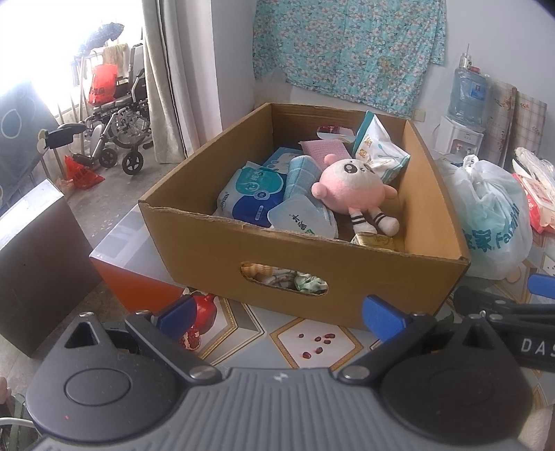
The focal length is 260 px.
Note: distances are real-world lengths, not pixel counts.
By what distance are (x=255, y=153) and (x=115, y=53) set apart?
8.214ft

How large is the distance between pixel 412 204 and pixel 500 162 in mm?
1843

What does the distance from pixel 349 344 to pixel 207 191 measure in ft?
0.802

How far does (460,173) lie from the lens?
0.292 metres

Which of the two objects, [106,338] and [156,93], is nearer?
[106,338]

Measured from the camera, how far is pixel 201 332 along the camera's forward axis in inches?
9.74

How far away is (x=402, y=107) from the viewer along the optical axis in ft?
5.042

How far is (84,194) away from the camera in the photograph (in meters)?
1.422

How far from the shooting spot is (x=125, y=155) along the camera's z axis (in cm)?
163.7

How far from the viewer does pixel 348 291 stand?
0.678ft

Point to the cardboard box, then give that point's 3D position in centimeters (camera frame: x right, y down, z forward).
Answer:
(313,264), at (2.3, 2.2, 19.7)

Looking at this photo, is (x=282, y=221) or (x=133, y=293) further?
(x=133, y=293)

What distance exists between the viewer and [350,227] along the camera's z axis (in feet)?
1.148

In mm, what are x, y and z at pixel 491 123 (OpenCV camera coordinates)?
(1449, -779, 1227)

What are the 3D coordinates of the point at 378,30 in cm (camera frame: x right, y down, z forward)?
(65.1, -138.5, 124.7)

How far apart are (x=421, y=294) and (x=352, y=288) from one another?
0.195 feet

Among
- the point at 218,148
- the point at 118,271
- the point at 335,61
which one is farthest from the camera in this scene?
the point at 335,61

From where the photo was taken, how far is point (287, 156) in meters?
0.479
